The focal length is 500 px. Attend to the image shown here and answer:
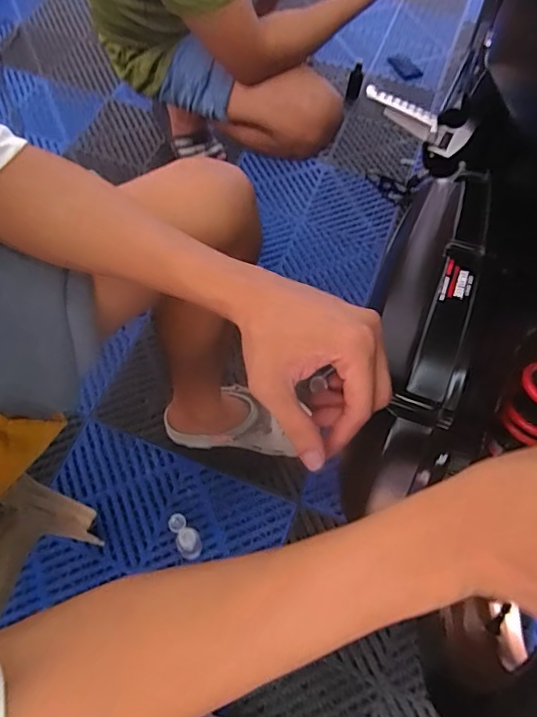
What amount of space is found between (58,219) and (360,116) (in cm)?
114.0

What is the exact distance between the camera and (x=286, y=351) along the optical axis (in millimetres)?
311

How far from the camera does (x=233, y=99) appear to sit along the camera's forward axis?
85.5cm

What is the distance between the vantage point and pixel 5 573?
21.02 inches

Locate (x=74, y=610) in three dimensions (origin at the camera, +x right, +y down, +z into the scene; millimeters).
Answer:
(-108, 141, 272)

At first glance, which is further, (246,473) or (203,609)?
(246,473)

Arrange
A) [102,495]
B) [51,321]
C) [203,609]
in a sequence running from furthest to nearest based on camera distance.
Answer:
[102,495] → [51,321] → [203,609]

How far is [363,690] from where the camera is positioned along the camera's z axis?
0.730m

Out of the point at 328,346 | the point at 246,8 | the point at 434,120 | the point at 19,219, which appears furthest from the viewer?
the point at 246,8

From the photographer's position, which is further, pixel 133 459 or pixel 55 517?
pixel 133 459

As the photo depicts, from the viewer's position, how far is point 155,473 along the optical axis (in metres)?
0.845

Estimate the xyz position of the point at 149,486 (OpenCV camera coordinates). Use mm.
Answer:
(-203, 218, 835)

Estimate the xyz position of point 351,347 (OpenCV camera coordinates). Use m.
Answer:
(0.049, -0.006, 0.300)

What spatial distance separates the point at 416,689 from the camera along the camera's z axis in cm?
73.7

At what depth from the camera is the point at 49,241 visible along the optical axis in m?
0.362

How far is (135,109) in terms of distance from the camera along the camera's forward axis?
1.231 m

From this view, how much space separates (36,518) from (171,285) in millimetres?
438

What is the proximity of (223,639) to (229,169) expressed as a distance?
1.202ft

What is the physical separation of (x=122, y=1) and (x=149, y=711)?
94.5 centimetres

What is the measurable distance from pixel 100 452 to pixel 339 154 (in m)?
0.923

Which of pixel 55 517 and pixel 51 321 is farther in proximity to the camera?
pixel 55 517

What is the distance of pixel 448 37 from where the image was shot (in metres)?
1.433

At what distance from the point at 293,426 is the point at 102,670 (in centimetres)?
16.5
